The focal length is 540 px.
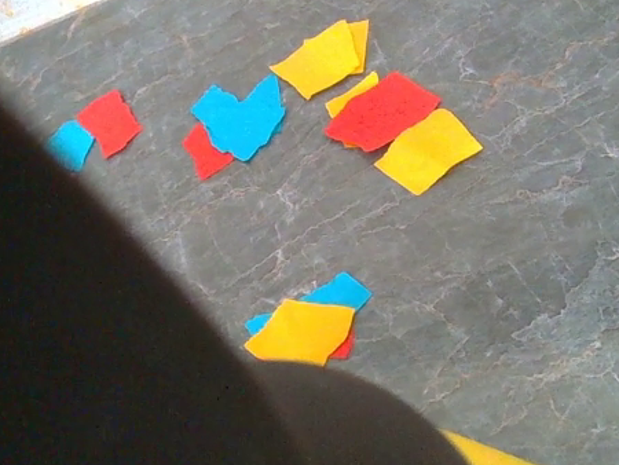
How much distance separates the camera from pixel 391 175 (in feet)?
1.084

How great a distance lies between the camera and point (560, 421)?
245 mm

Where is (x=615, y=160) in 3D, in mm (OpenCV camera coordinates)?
(163, -39, 293)

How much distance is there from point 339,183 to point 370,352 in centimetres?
11.0

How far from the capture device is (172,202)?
1.239ft

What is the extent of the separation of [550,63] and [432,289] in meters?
0.162

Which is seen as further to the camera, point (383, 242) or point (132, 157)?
point (132, 157)

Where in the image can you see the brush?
[44, 354]

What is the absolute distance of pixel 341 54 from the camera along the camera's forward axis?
38.8 centimetres

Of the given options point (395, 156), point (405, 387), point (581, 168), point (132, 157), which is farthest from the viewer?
point (132, 157)

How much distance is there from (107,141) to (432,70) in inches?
10.15

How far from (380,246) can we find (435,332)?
59 mm

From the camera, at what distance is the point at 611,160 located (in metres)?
0.293

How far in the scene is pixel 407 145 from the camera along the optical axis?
0.334m

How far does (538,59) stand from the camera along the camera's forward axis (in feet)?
1.104

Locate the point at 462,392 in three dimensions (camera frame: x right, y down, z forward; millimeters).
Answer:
(74, 77, 263)

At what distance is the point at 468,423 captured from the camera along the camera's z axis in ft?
0.843
